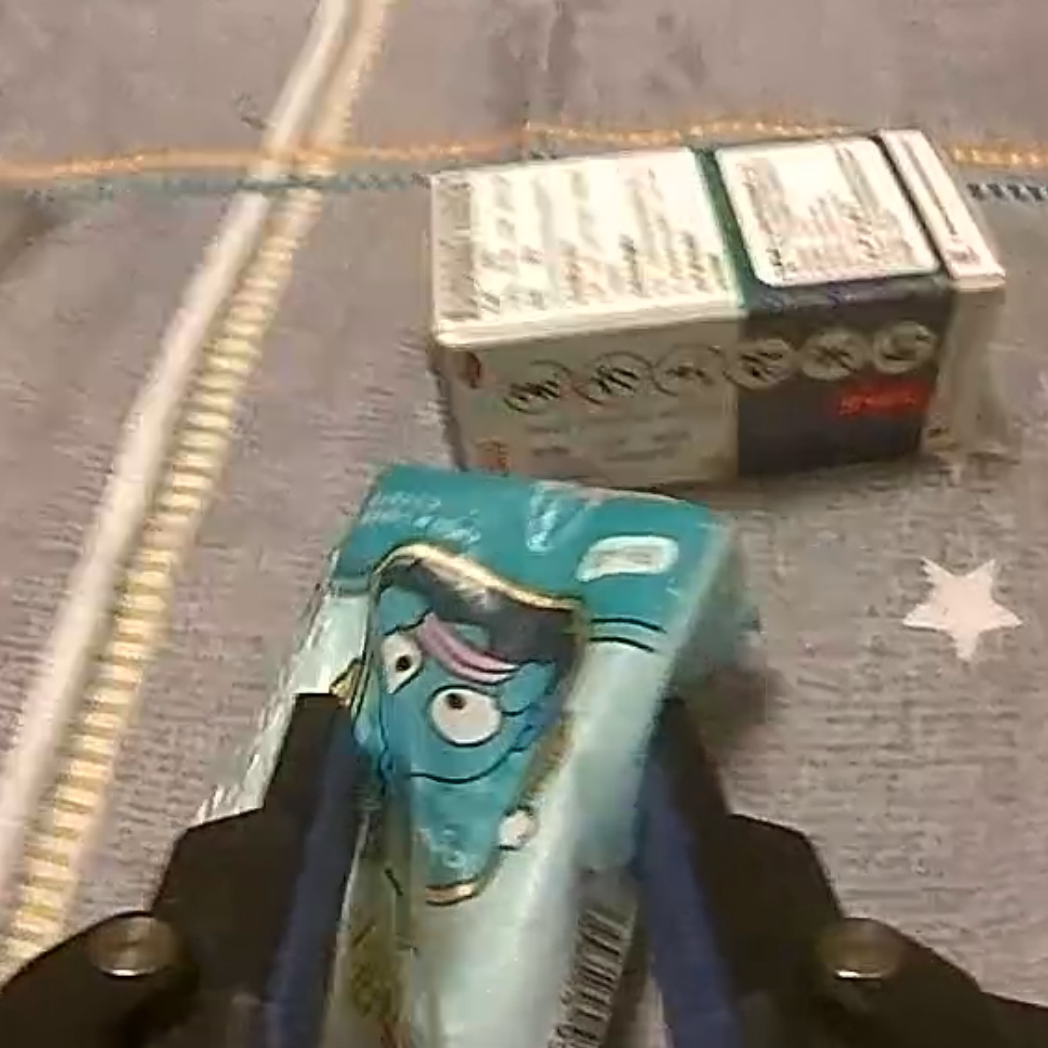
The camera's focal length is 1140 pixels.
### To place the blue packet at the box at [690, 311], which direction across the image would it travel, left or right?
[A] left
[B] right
B

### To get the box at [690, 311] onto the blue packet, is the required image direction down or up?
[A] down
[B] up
A

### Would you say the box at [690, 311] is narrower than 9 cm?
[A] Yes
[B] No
A

